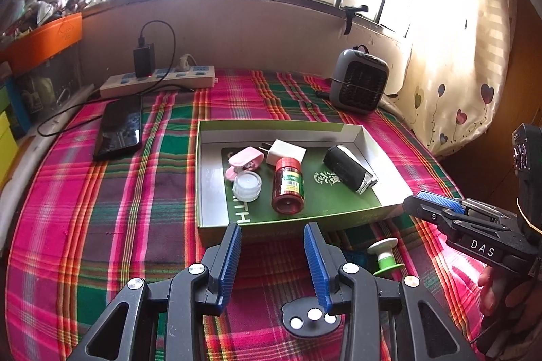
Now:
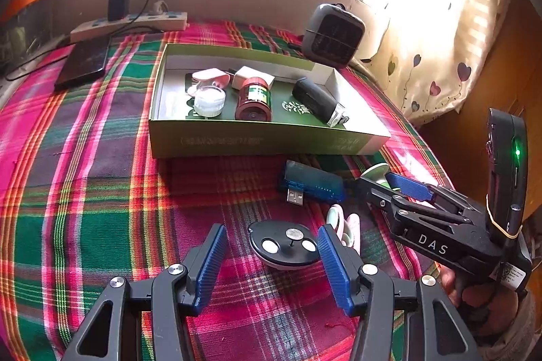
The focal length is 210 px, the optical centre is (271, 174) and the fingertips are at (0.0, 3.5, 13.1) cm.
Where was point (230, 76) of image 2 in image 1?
[264, 153]
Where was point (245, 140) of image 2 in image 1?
[281, 232]
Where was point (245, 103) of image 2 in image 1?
[280, 193]
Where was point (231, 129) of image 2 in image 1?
[269, 227]
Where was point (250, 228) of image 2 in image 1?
[283, 308]
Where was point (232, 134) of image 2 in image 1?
[270, 230]
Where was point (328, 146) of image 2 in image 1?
[356, 222]
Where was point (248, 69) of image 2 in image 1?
[281, 144]
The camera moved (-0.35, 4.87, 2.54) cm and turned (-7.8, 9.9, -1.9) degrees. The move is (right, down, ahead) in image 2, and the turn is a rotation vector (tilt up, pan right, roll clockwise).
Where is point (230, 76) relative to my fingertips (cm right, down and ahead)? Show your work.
In image 1: (264, 153)
Lens distortion: too large to triangulate
Estimated depth ~ 21.3 cm
Right of the camera ~ -4.5 cm
Down from the camera ~ -11.0 cm
Offset = (right, down, depth) - fingertips = (-4.5, -11.0, 21.3) - (0.0, 3.5, 13.1) = (-4.5, -14.5, 8.2) cm
Between the fingers? no
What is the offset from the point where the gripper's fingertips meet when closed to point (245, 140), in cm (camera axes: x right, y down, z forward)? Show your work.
In image 1: (281, 232)
Lens distortion: small
Without the rotation = (281, 232) rotated by (7.8, -9.9, 1.9) degrees = (243, 202)
Shift in y = 202 - 140 = 62 px
Pixels from centre = 202 - 174 = 28 px
Depth = (focal length * move down - pixels from centre * move ahead) / shift = (210 * 4.87 - 28 * 2.54) / 62 = (1022.7 - 71.12) / 62 = 951.58 / 62 = 15.3 cm
Right of the camera = (x - centre x) * depth / focal length = (245 - 271) * 15.3 / 210 = -1.9 cm
Down from the camera = (y - centre y) * depth / focal length = (140 - 174) * 15.3 / 210 = -2.5 cm
Offset = (right, down, depth) - fingertips = (-1.9, -2.5, 15.3) - (0.0, 3.5, 13.1) = (-1.9, -6.0, 2.2) cm
Between the fingers? no
